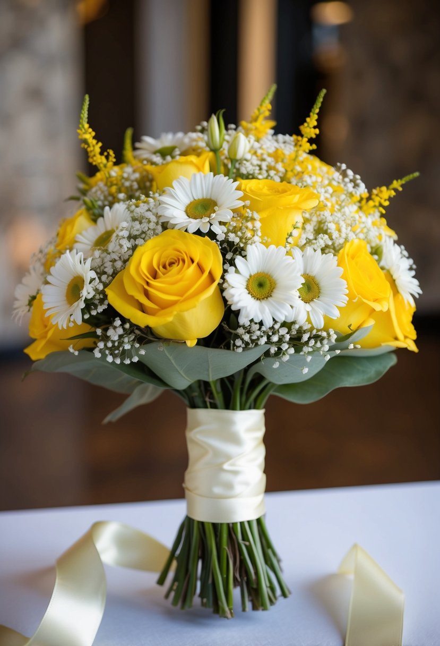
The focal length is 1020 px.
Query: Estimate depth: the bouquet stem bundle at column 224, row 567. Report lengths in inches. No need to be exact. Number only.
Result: 27
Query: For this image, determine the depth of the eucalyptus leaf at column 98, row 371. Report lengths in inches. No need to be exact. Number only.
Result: 28
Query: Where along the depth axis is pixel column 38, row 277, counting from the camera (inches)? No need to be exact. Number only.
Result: 28
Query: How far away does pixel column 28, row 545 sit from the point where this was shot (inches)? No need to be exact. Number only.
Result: 32
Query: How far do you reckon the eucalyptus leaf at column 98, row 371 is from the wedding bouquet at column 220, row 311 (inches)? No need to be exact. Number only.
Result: 5
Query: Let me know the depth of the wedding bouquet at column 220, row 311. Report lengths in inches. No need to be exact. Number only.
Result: 25
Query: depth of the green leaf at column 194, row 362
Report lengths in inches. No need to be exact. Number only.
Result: 25
